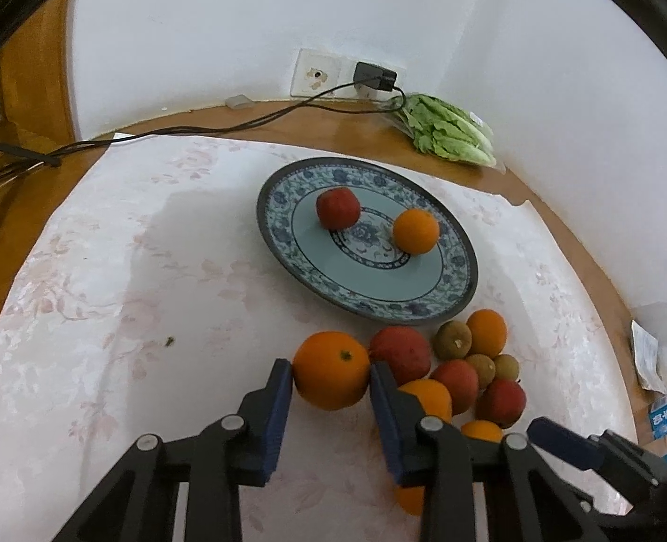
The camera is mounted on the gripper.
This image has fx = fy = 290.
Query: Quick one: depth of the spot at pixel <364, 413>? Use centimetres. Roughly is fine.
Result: 14 cm
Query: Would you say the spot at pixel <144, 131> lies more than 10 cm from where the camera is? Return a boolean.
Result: true
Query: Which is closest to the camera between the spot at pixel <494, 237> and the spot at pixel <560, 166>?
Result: the spot at pixel <494, 237>
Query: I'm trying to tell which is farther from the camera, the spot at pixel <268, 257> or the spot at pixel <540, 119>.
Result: the spot at pixel <540, 119>
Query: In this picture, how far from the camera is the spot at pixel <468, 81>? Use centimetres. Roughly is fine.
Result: 53 cm
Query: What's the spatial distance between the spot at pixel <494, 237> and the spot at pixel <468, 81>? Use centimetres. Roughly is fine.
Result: 50 cm
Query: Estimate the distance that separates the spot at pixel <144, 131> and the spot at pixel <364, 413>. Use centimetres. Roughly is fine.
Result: 37 cm
